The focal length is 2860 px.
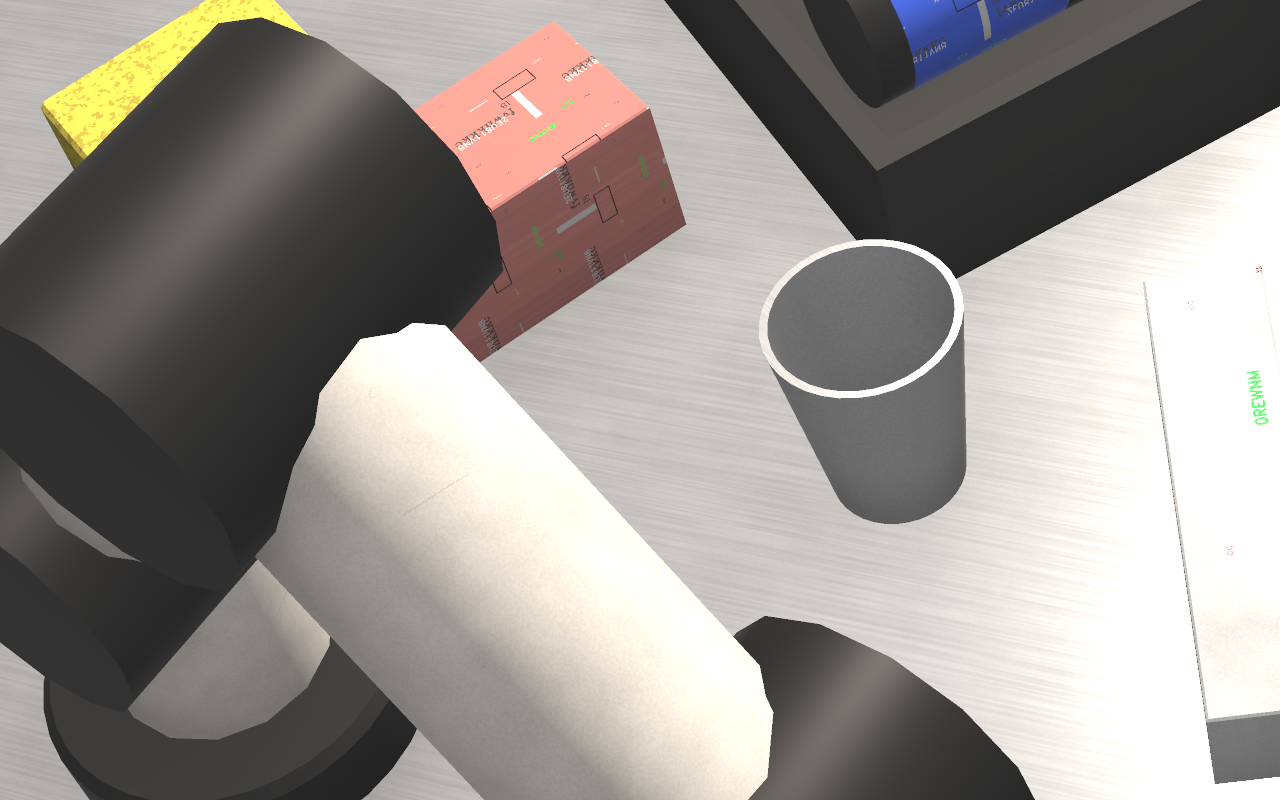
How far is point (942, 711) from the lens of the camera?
762 millimetres

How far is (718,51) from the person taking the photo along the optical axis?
117.4 cm

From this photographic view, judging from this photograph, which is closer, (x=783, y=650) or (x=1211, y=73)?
(x=783, y=650)

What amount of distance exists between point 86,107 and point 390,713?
346mm

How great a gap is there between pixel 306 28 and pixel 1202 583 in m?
0.52

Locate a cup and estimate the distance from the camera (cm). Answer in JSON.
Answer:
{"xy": [871, 343], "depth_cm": 102.4}

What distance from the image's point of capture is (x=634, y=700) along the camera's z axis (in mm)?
744

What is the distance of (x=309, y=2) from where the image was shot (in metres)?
1.27

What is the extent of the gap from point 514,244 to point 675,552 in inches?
5.48

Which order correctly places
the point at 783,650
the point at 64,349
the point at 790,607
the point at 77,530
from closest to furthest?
the point at 64,349 → the point at 783,650 → the point at 77,530 → the point at 790,607

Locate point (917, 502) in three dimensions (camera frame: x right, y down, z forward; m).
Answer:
(0.098, 0.036, 1.012)

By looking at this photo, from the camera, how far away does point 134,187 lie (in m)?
0.73

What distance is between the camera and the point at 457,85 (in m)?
1.12

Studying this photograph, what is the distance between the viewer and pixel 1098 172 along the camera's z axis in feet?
3.56

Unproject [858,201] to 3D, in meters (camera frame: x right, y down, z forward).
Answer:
(0.082, -0.075, 1.078)

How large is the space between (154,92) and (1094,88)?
1.362 feet

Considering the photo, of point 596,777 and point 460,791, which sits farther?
point 460,791

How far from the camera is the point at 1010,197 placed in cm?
107.2
